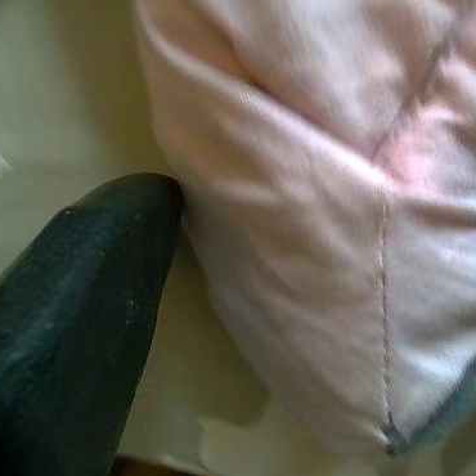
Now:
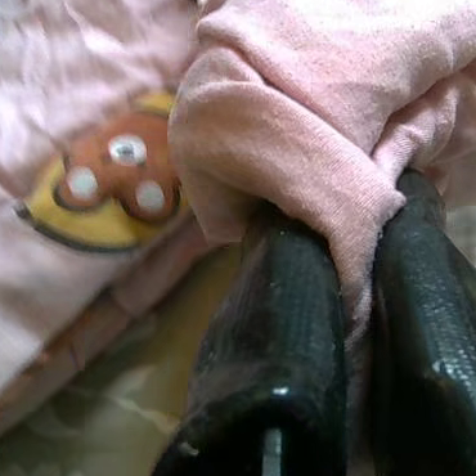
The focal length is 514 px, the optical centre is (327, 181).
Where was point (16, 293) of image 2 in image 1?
out of view
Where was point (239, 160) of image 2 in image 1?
moved
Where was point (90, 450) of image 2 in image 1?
out of view
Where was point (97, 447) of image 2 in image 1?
out of view
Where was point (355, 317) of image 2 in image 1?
moved
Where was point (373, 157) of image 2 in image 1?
moved
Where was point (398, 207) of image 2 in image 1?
moved
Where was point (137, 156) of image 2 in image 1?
out of view
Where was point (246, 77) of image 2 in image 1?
moved
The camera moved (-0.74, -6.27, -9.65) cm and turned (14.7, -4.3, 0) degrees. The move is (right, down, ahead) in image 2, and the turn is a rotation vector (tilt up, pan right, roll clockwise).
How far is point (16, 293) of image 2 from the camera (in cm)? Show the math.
In image 1: out of view, so can't triangulate
Depth by eye ≈ 17.3 cm
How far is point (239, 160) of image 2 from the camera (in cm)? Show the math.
In image 1: it moved, so can't triangulate
Depth by eye ≈ 7.5 cm
